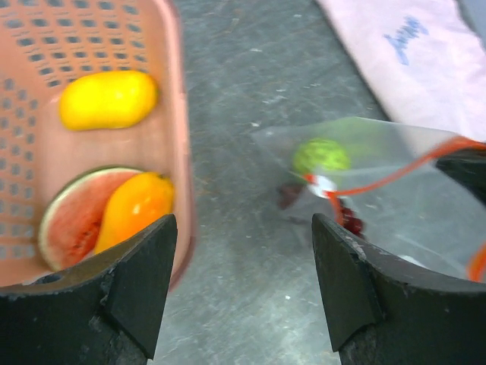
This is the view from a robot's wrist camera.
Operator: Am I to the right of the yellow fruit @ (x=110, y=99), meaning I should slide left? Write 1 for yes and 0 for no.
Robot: 1
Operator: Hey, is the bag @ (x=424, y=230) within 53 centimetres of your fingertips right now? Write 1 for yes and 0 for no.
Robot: 1
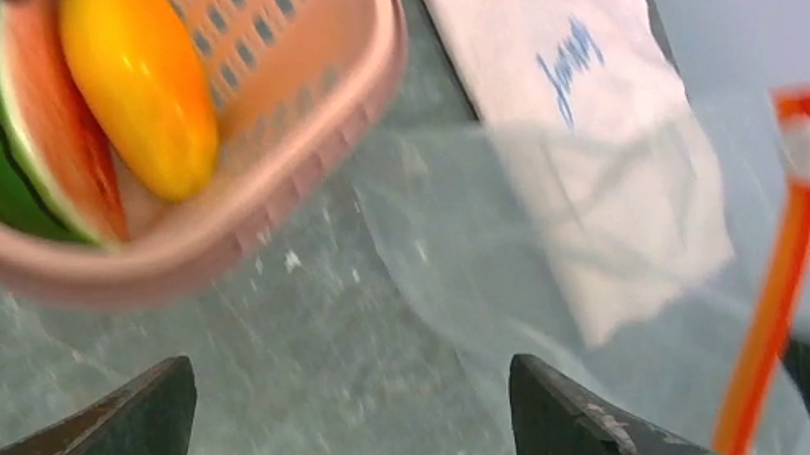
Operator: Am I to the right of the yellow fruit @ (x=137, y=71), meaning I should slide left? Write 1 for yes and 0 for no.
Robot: 1
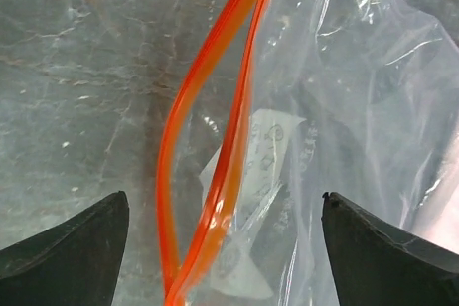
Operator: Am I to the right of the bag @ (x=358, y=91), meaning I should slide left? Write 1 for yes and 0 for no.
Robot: 0
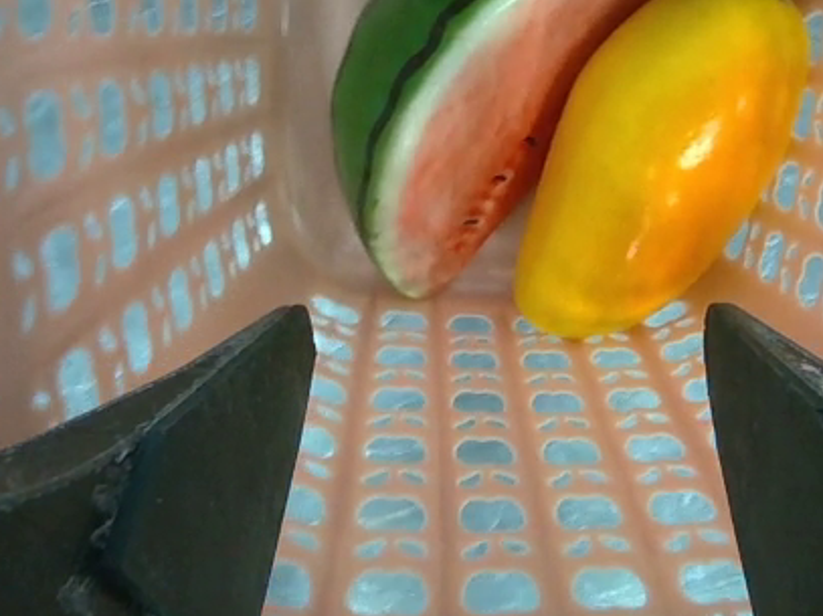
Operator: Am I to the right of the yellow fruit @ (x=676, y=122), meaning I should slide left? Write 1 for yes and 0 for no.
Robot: 0
